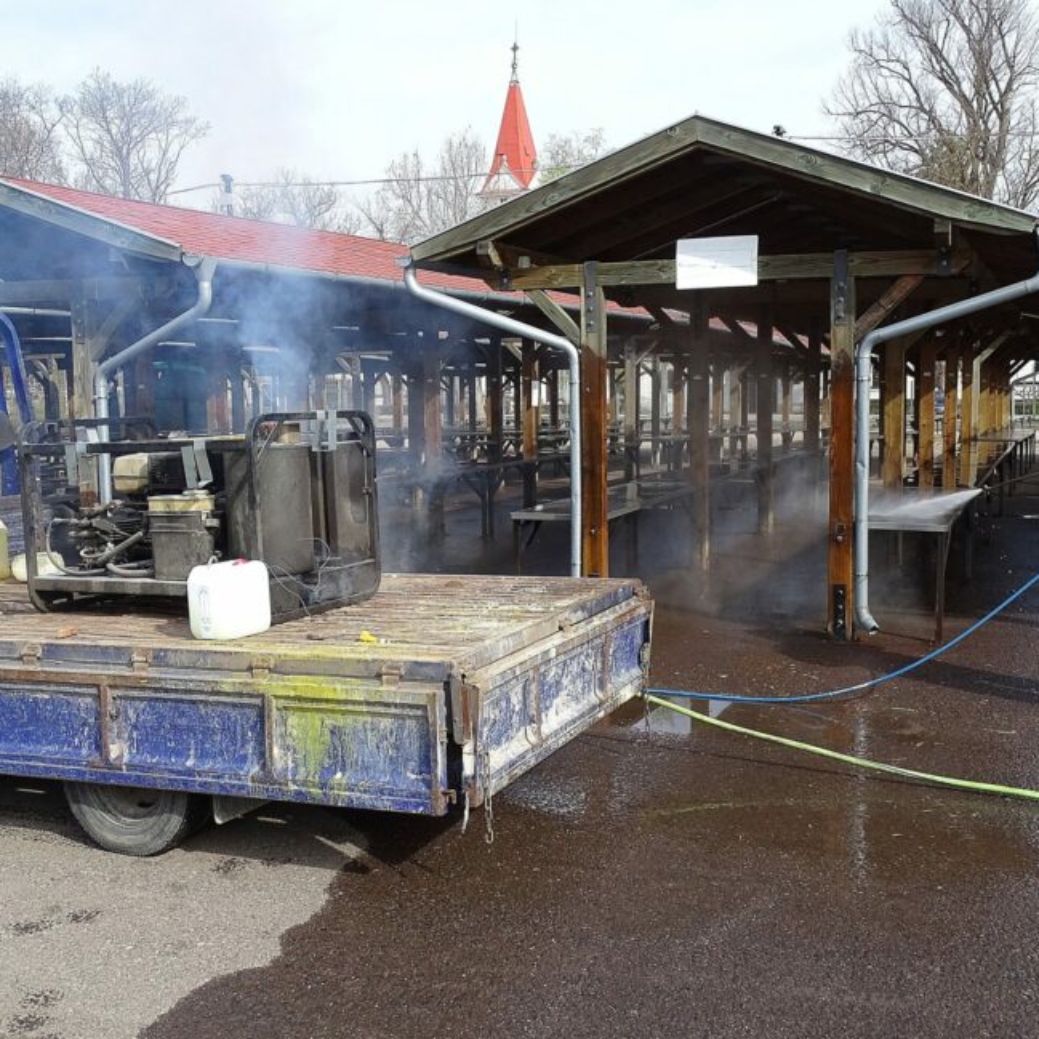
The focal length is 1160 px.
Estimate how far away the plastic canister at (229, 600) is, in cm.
409.4
